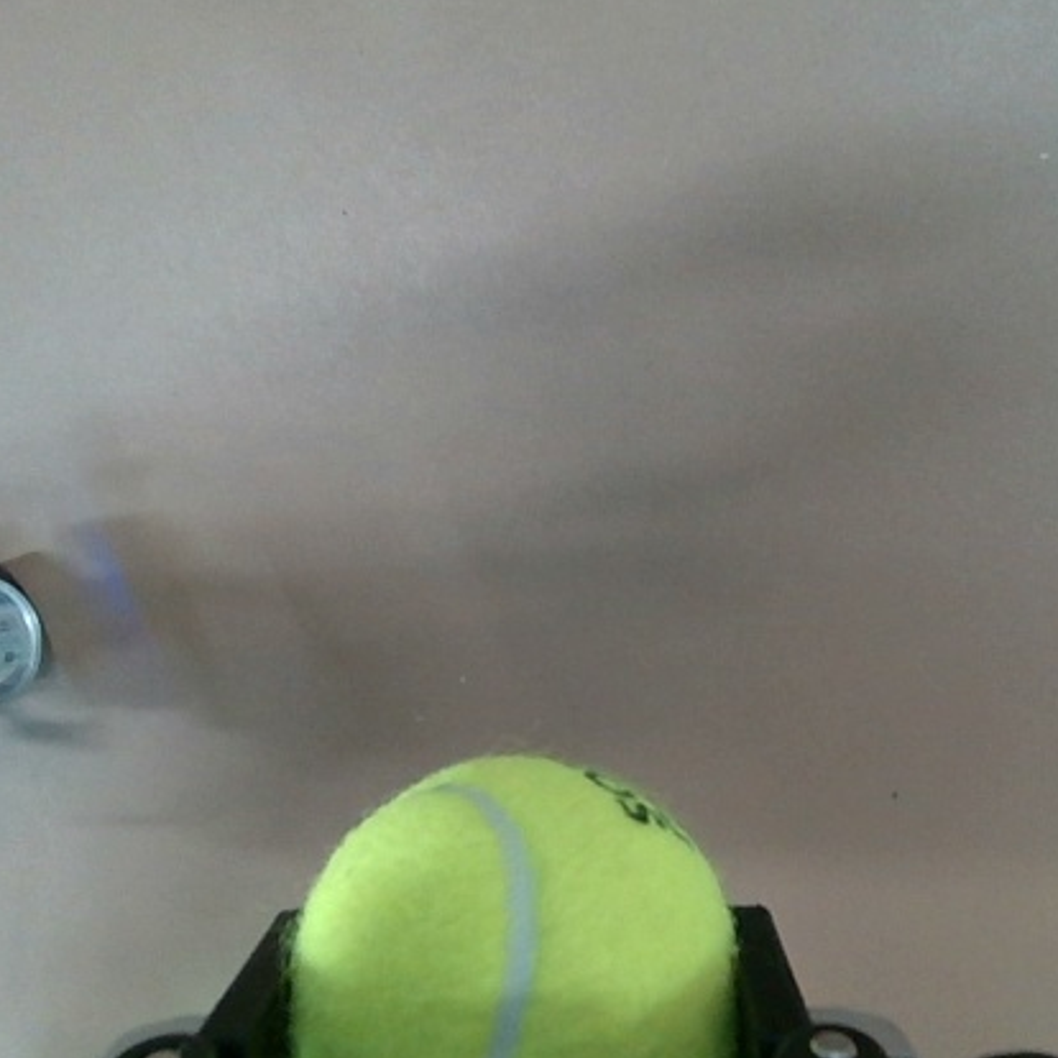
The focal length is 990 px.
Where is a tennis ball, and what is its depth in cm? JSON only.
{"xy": [517, 939], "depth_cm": 11.2}
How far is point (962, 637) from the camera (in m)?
0.354
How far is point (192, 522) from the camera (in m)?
0.477
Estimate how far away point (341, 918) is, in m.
0.121
